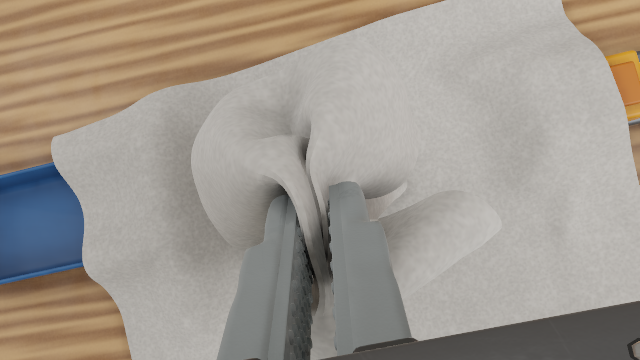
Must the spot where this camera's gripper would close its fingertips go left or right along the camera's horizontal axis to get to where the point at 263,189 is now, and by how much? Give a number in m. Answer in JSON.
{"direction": "left", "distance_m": 0.018}

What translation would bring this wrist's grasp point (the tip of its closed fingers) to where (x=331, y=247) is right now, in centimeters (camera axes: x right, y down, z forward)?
(0.3, 0.6, -3.6)

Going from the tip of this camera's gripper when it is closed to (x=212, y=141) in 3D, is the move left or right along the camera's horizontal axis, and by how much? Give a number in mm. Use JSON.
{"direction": "left", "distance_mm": 40}

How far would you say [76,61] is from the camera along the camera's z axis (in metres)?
0.371

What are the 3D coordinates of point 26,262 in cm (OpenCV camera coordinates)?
(-23.9, 6.7, 35.8)

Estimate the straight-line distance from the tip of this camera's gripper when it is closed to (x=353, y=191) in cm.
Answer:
1.9

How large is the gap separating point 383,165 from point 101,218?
238 mm

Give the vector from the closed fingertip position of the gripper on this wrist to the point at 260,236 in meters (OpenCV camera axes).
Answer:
(-0.030, 0.017, 0.066)

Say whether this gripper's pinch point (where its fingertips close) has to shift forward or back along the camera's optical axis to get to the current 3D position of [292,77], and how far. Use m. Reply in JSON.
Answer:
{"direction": "forward", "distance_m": 0.033}

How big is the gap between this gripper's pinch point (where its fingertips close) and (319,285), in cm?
3.0

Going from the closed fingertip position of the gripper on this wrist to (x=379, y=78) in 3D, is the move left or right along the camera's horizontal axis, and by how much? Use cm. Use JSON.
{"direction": "right", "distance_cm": 2.3}

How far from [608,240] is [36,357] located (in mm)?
443

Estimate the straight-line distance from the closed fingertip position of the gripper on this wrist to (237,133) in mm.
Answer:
40

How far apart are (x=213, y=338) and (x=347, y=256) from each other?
259 millimetres

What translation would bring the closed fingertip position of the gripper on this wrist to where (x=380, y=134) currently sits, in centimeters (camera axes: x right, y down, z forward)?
(2.3, -2.9, 1.8)

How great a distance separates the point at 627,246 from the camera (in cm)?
30.4

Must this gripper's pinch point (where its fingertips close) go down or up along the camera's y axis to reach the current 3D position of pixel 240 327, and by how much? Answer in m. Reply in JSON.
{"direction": "down", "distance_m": 0.020}

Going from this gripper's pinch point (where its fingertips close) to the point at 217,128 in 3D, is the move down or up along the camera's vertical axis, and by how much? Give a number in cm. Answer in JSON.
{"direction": "up", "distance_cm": 3.1}

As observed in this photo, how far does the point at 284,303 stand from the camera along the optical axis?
0.322 ft

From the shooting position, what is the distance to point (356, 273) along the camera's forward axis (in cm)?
10.0
